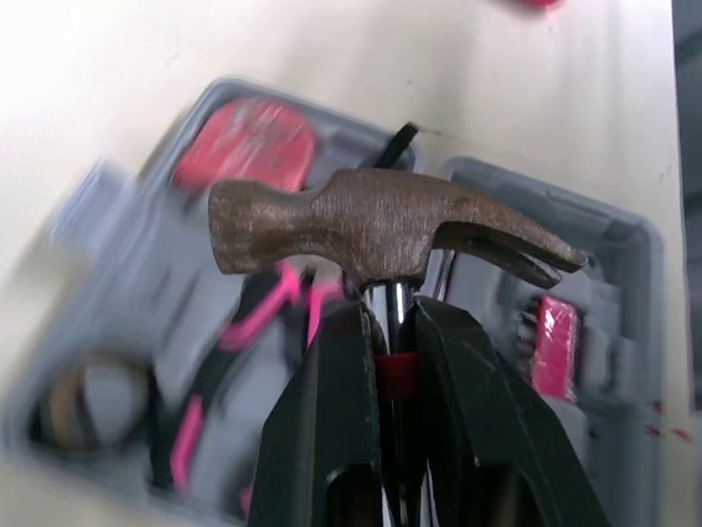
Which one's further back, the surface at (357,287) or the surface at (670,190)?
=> the surface at (670,190)
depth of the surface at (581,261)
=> 10.0cm
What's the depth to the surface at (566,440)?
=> 6.2cm
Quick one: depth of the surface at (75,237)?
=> 21.1cm
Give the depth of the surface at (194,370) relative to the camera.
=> 18.6cm
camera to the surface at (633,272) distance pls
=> 23.5cm
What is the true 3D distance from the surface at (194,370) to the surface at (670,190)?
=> 26.8cm
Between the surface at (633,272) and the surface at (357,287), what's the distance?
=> 19.0cm
